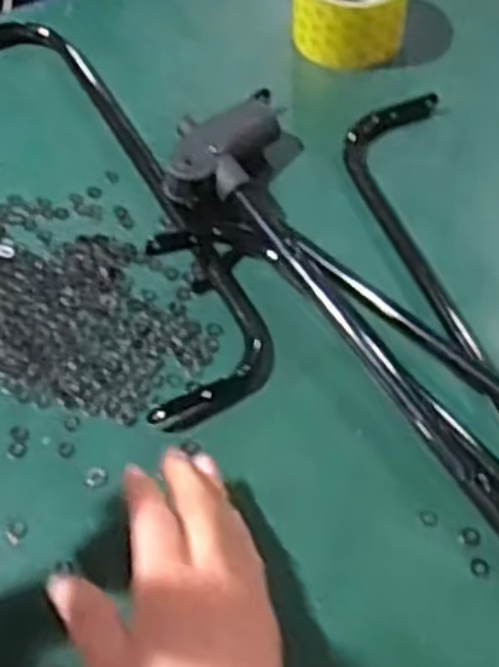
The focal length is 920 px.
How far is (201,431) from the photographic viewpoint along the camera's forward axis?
528mm

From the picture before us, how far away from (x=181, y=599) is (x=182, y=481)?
0.068m

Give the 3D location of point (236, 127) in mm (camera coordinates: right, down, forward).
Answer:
(-9, -139, 614)

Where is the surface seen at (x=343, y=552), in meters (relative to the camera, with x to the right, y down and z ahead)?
(0.050, 0.116, 0.492)

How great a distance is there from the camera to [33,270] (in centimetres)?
59.0

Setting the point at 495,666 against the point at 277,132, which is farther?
the point at 277,132

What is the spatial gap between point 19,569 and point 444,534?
0.735ft

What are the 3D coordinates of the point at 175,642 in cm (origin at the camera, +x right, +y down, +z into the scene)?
(-3.1, 12.9, 39.5)

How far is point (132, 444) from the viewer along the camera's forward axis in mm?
527

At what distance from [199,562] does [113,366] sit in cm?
16.7

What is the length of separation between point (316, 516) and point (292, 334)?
0.115 meters

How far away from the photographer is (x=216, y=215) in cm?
62.1

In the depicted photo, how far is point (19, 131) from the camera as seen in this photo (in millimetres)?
654

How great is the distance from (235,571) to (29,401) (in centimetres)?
17.9

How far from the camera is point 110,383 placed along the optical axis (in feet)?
1.793

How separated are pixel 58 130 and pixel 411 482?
35.2 cm

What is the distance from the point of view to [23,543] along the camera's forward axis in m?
0.496

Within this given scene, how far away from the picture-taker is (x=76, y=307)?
575 millimetres

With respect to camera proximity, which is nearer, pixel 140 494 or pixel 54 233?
pixel 140 494

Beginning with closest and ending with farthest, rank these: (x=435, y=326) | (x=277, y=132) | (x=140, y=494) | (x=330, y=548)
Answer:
(x=140, y=494) → (x=330, y=548) → (x=435, y=326) → (x=277, y=132)

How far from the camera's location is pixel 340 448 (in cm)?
52.4

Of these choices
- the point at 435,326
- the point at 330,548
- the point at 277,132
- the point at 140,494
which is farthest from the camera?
the point at 277,132

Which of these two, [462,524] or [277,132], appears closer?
[462,524]
